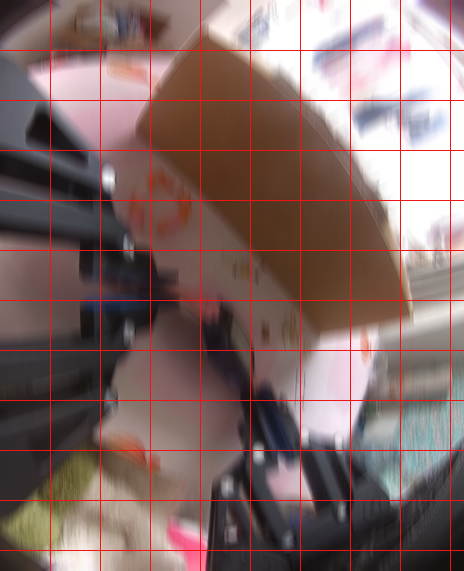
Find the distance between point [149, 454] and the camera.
9.2 centimeters
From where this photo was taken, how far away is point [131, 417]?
9.4 centimeters
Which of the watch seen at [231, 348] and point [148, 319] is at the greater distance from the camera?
the watch seen at [231, 348]
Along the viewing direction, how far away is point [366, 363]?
30.9 centimeters
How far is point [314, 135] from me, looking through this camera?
9.8 centimeters
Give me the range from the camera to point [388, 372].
125.2 centimeters
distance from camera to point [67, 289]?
9.3 centimeters
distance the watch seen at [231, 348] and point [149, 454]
8.1 centimeters
